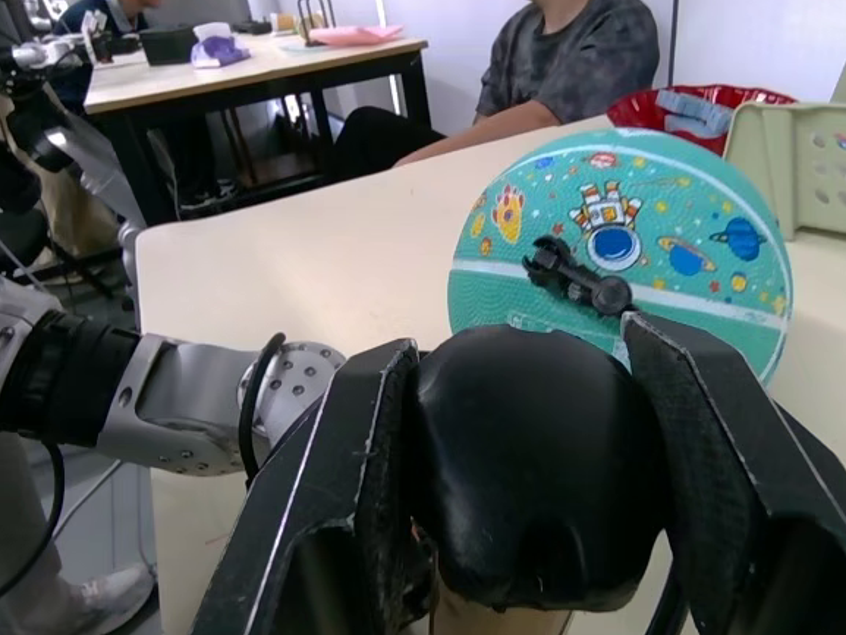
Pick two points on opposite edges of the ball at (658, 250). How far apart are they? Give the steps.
Real size ≈ 14.6 cm
Endpoints: (469, 216), (791, 274)
Size in pixels = sqrt((791 - 469)^2 + (274 - 216)^2) = 327 px
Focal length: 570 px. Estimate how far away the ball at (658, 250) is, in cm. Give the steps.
Depth = focal length * real size / size in pixels = 570 * 14.6 / 327 = 25.4 cm
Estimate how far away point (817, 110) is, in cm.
44.0
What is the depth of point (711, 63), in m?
0.853
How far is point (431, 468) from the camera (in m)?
0.073
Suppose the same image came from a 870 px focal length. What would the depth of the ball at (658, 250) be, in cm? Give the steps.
Depth = focal length * real size / size in pixels = 870 * 14.6 / 327 = 38.8 cm
